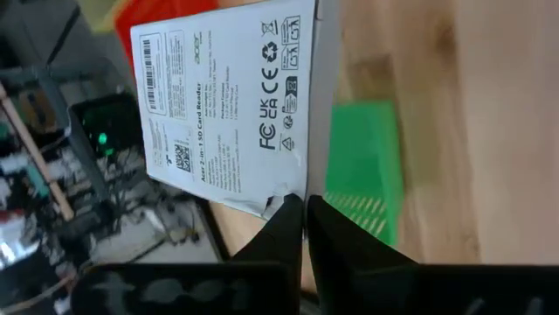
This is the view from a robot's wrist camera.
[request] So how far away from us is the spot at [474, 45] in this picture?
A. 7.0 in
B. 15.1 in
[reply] A. 7.0 in
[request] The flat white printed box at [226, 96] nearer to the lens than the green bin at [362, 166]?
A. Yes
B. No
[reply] A. Yes
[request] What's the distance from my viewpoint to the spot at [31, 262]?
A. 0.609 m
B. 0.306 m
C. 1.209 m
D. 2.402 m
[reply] D. 2.402 m
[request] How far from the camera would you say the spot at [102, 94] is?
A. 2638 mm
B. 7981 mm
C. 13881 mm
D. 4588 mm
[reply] A. 2638 mm
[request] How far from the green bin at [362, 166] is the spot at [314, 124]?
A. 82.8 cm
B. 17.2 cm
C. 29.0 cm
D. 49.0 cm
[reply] B. 17.2 cm
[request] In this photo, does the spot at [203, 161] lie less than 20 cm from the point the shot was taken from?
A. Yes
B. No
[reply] A. Yes
